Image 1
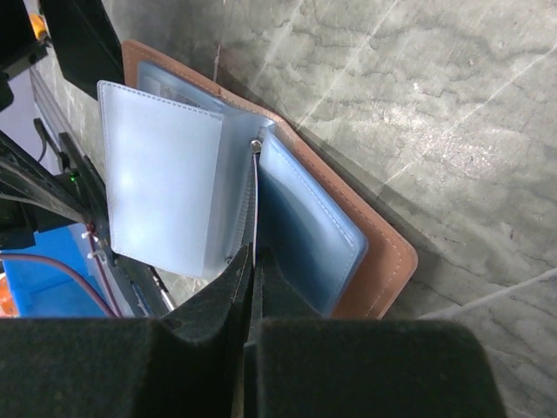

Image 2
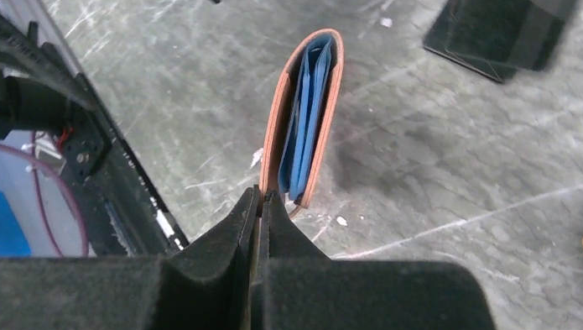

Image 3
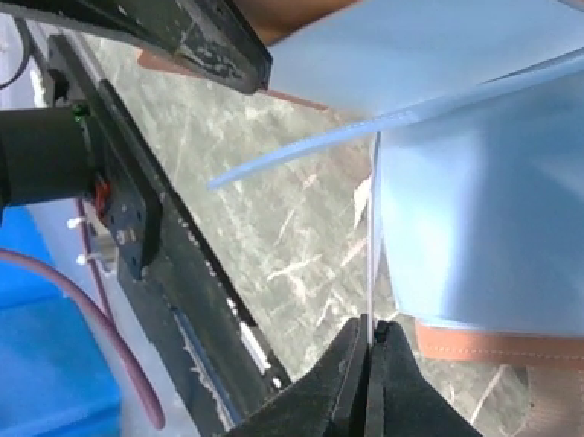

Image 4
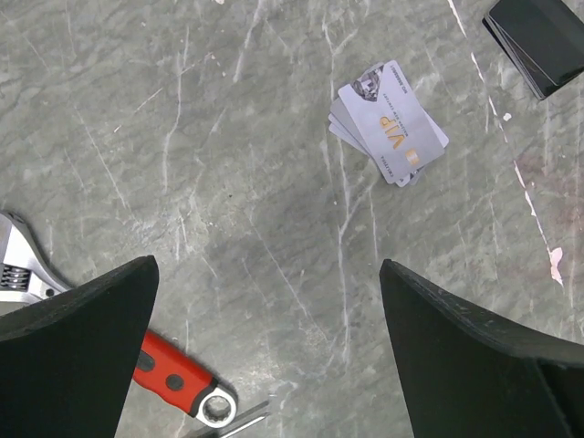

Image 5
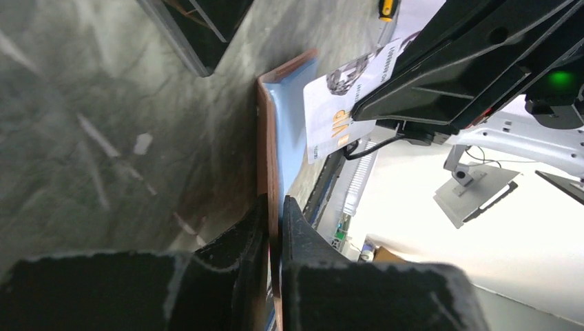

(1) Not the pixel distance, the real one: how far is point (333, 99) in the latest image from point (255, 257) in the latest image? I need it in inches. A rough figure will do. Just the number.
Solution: 4
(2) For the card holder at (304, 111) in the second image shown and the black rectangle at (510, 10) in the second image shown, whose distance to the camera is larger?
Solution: black rectangle
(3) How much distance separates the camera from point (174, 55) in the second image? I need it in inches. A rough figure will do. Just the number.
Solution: 14
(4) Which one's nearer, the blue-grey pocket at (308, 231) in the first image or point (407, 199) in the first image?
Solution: point (407, 199) in the first image
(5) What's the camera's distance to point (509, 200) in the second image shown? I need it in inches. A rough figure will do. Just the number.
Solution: 9
